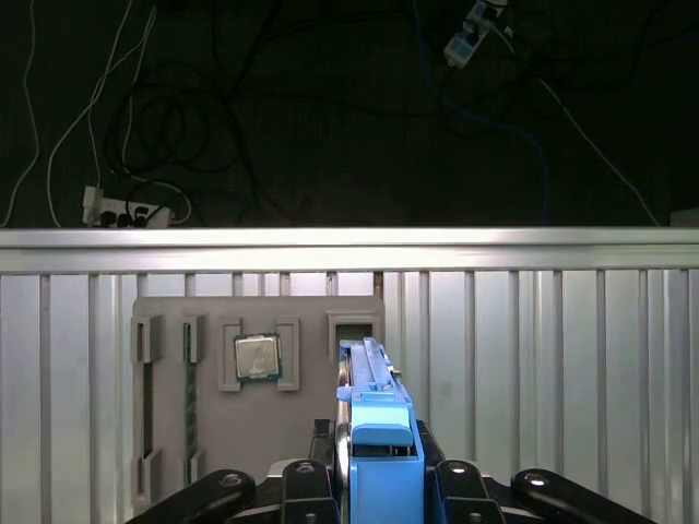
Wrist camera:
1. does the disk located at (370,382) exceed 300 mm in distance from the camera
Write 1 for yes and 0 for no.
0
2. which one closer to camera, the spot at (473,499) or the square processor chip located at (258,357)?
the spot at (473,499)
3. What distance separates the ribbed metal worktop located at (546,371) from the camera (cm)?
38.0 cm
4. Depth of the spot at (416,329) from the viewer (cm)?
37.4 cm
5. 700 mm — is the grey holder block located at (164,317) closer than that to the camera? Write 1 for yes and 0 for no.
1
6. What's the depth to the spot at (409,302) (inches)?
14.7 in
